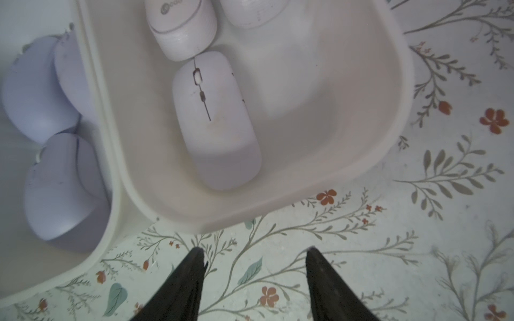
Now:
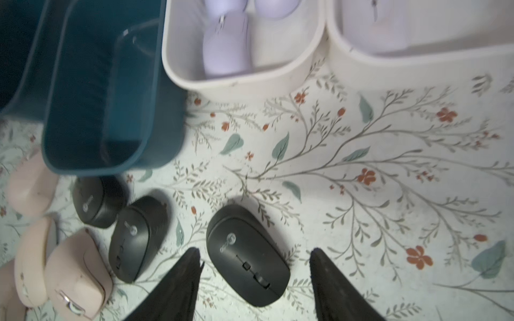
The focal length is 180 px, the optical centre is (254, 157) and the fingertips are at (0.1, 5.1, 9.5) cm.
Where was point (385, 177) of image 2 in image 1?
[287, 292]
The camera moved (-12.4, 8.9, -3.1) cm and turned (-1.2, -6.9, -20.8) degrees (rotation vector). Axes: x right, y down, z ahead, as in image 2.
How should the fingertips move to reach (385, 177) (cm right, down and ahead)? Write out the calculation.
In image 1: (287, 292)
Lens distortion: small
Without the rotation = (287, 292) rotated by (1.2, 6.9, 20.8) degrees = (259, 295)
Shift in x = 259 - 385 = -126 px
Pixels from centre = 259 - 254 = 5 px
Depth = (focal length * move right - pixels from centre * move ahead) / shift = (180 * (-12.4) - 5 * (-3.1)) / (-126) = (-2232 - (-15.5)) / (-126) = -2216.5 / (-126) = 17.6 cm
Right of the camera = (x - centre x) * depth / focal length = (385 - 254) * 17.6 / 180 = 12.8 cm
Down from the camera = (y - centre y) * depth / focal length = (177 - 157) * 17.6 / 180 = 2.0 cm
Offset = (right, down, depth) - fingertips = (12.8, 2.0, 17.6) - (0.1, 5.1, 9.5) = (12.7, -3.1, 8.1) cm
Between the fingers? no
